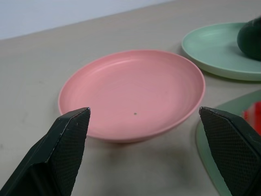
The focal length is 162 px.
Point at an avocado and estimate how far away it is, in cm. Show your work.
Location: (251, 38)
Edges: (248, 21), (248, 57)
Apparent size = 57 − 21 = 36 px
Actual size ≈ 5.4 cm
Depth = focal length × actual size / apparent size = 162 × 5.4 / 36 = 24.3 cm
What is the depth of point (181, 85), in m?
0.225
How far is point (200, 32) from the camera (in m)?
0.325
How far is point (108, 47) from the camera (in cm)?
37.6
